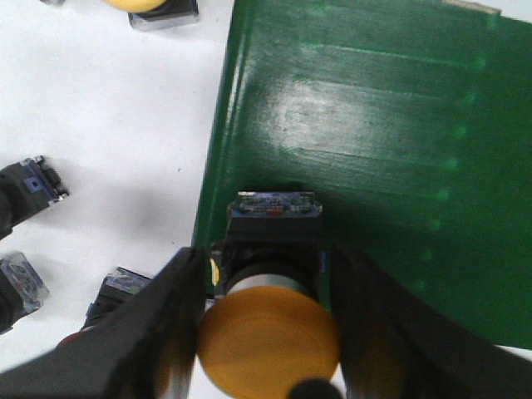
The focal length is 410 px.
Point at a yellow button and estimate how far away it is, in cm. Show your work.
Position in the image: (267, 338)
Endpoints: (198, 342), (338, 342)
Size in pixels = 338 - 198 = 140 px
Actual size ≈ 3.7 cm
Depth = focal length × actual size / size in pixels = 410 × 3.7 / 140 = 10.8 cm
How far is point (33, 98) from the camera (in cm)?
24.0
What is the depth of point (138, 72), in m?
0.239
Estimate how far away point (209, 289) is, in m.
0.175
